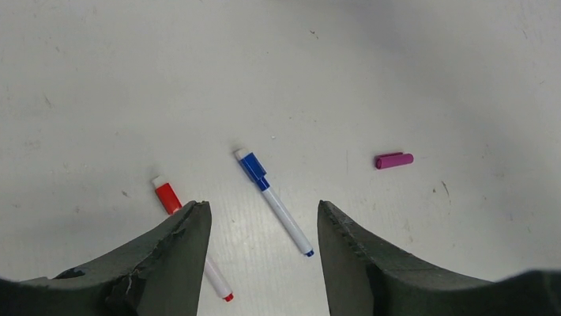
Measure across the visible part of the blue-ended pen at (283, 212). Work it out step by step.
Real size ≈ 11.2 cm
Opposite edges: (240, 149), (312, 254)
Size in the image = √((312 - 240)² + (254 - 149)²) = 127 px
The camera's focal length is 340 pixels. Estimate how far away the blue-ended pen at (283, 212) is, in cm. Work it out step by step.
Distance from the camera = focal length × real size / size in the image = 340 × 11.2 / 127 = 30.0 cm
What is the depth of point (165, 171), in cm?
27.9
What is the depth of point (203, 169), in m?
0.289
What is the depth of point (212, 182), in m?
0.289
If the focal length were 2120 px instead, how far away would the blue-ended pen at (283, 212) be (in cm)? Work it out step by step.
Distance from the camera = focal length × real size / size in the image = 2120 × 11.2 / 127 = 187.0 cm
